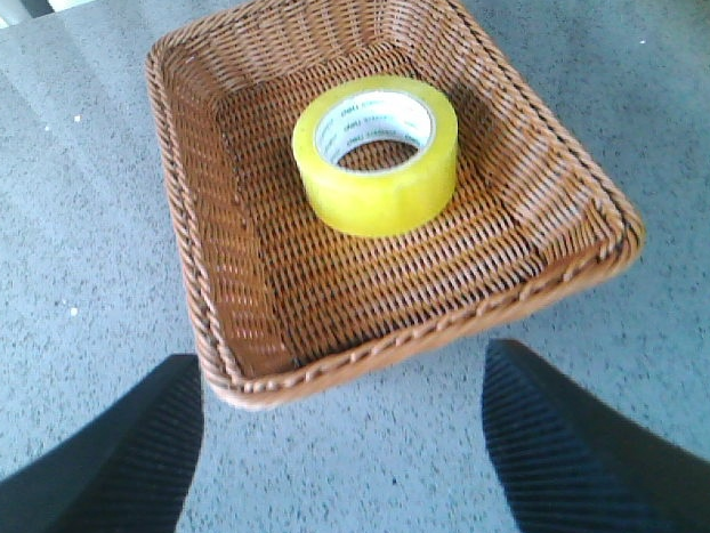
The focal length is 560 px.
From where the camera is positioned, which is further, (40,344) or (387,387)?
(40,344)

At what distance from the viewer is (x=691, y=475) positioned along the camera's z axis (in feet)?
0.220

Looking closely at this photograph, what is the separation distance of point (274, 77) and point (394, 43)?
0.105m

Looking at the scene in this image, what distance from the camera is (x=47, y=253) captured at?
428 millimetres

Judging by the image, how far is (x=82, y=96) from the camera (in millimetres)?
520

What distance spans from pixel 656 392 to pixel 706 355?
3.6 cm

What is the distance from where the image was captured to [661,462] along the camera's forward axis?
0.070 m

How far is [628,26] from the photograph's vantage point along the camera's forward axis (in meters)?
0.455

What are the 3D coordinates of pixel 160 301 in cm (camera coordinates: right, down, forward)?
(-13.3, 2.4, 38.9)

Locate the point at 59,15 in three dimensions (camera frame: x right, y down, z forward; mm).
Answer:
(-316, -269, 598)

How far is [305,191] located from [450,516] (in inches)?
8.97

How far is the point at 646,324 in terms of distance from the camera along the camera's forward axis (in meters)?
0.328

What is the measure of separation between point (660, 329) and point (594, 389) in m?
0.055

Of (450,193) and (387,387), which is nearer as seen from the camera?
(387,387)

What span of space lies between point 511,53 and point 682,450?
1.463 feet

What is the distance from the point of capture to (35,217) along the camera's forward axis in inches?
17.71

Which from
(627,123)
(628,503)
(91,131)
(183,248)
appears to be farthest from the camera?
(91,131)

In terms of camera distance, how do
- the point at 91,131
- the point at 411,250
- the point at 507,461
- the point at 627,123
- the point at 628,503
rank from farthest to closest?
the point at 91,131 > the point at 627,123 > the point at 411,250 > the point at 507,461 > the point at 628,503

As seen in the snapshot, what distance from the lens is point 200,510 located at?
31.4cm

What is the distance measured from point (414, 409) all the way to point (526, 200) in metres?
0.146

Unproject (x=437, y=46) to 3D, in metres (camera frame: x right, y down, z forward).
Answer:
(0.063, -0.167, 0.422)

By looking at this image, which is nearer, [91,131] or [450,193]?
[450,193]

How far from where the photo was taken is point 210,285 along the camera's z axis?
1.027 feet
